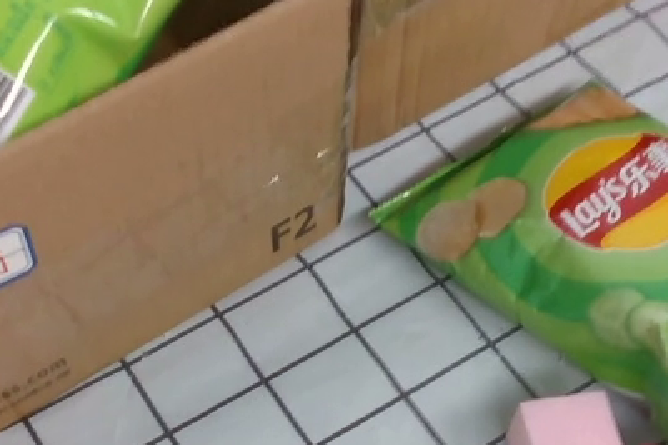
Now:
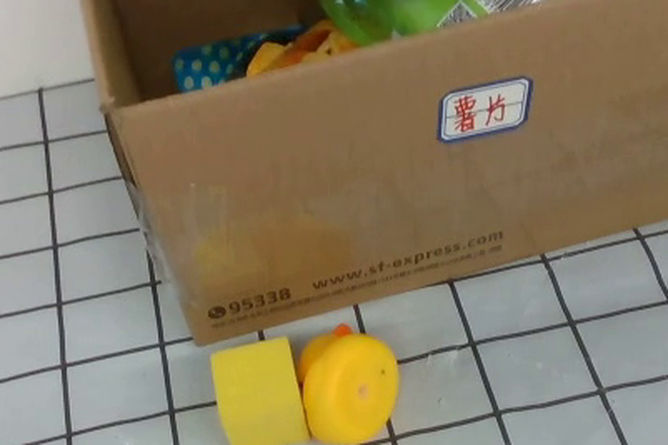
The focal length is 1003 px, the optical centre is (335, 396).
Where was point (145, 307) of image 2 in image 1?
out of view
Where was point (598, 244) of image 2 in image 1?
[177, 332]
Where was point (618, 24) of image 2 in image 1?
[101, 148]
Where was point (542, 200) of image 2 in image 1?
[94, 319]
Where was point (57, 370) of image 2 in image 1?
out of view
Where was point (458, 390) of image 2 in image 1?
out of view
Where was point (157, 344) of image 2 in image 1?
out of view
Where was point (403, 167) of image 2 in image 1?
out of view
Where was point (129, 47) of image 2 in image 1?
out of view
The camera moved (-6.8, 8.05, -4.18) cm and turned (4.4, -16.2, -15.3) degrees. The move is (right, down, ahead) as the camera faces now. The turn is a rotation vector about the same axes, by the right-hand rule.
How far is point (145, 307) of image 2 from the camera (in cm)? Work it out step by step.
Same point in image 1: out of view, so can't triangulate
Depth by eye: about 50.4 cm
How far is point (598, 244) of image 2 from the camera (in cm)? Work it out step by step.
Same point in image 1: (177, 332)
Lens distortion: small
With the camera's turn undone = (177, 332) rotated by (-4.4, 16.2, 15.3) degrees = (472, 407)
Parallax in y = 407 - 244 = 163 px
Pixels from centre = 407 - 396 = 11 px
Depth = (focal length * move down - pixels from centre * move ahead) / parallax = (1003 * 8.05 - 11 * (-4.18)) / 163 = (8074.15 - (-45.98)) / 163 = 8120.13 / 163 = 49.8 cm
